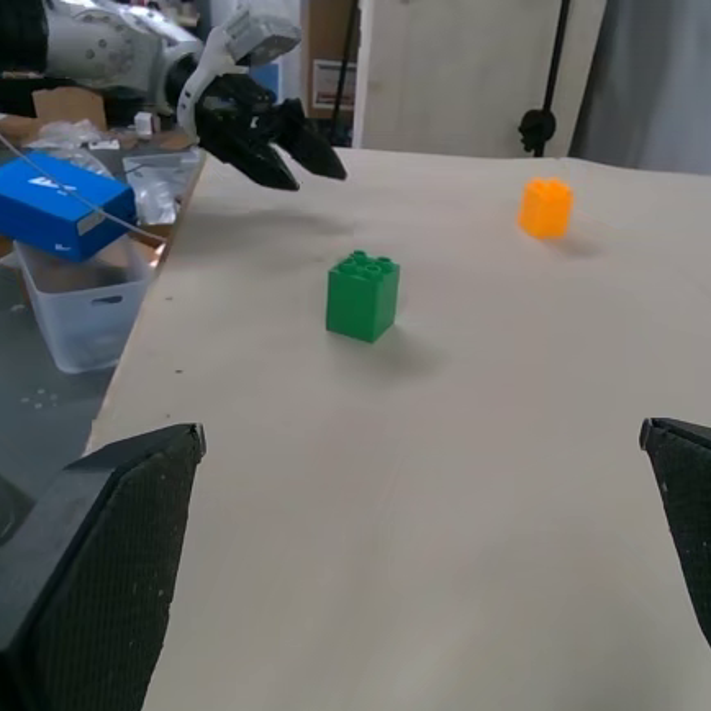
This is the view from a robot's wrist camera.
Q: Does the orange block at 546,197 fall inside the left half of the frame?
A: no
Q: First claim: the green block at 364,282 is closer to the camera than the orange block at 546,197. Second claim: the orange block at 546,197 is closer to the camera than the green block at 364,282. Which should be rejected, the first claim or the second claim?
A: the second claim
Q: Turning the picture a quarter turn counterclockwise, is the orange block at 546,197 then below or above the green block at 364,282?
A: above
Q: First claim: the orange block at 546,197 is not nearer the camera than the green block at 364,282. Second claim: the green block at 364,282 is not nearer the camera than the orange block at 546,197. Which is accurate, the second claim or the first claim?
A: the first claim
